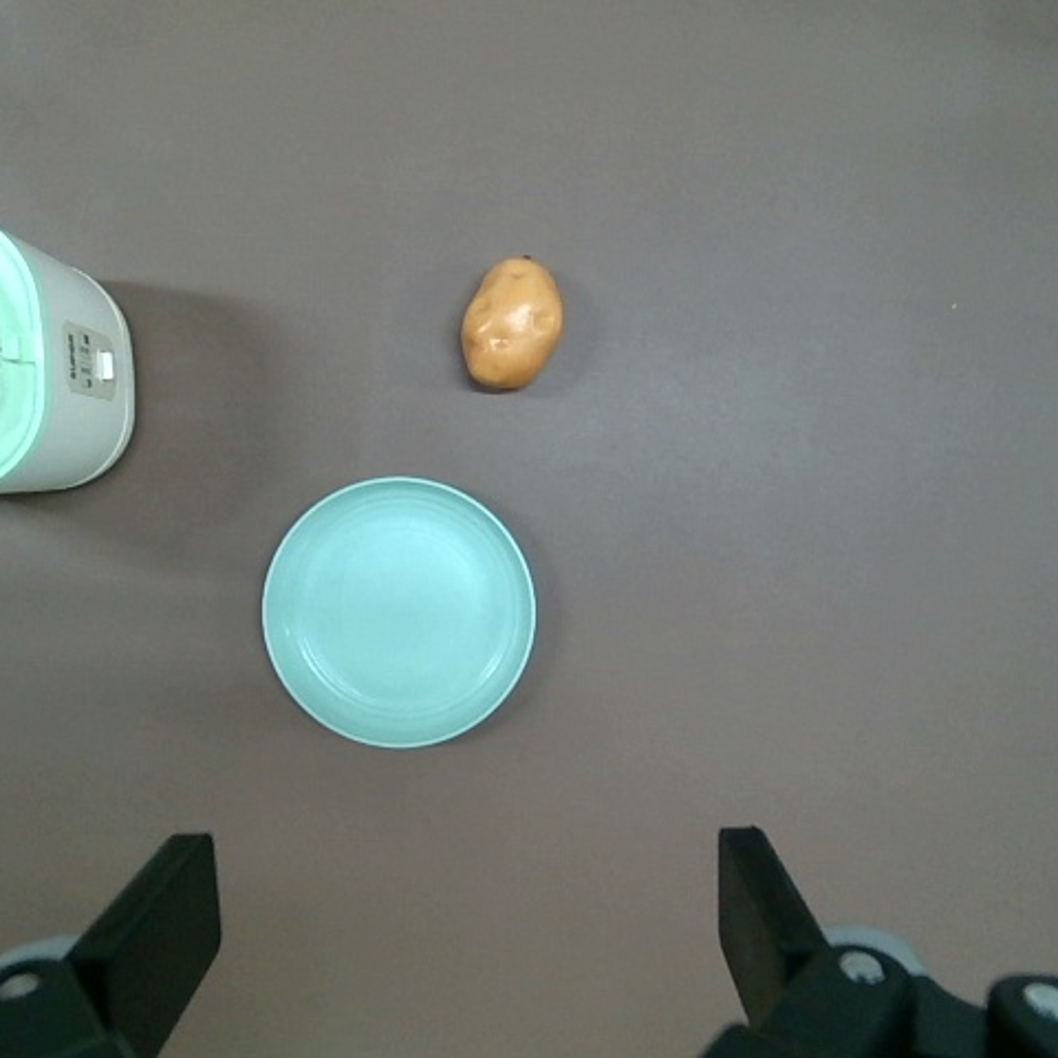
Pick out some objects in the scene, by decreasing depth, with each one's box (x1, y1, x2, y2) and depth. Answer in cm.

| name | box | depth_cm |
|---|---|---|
| turquoise plate | [262, 478, 536, 747] | 63.5 |
| brown potato | [461, 256, 564, 390] | 57.7 |

